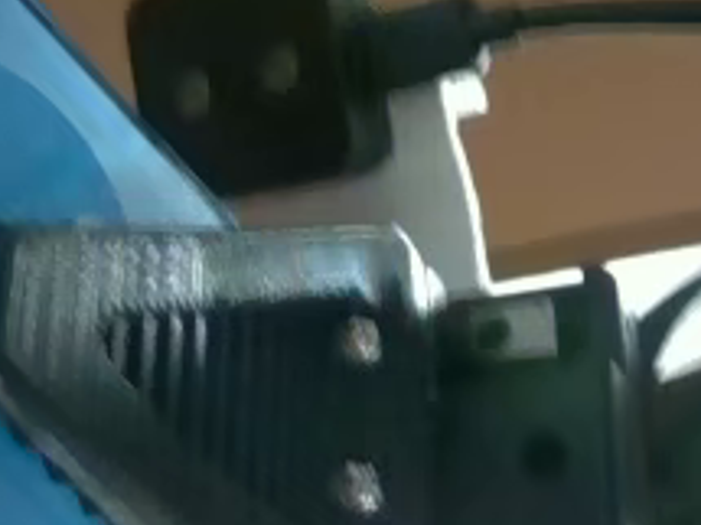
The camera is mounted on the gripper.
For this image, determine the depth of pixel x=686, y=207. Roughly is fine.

0.98 m.

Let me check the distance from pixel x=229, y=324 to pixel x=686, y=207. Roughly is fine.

0.90 m.

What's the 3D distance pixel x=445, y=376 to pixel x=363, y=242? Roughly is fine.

0.03 m.

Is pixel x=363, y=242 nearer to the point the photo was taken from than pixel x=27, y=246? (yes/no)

No.

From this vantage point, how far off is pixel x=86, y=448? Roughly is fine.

0.11 m.

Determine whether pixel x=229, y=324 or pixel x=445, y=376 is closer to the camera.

Pixel x=229, y=324.

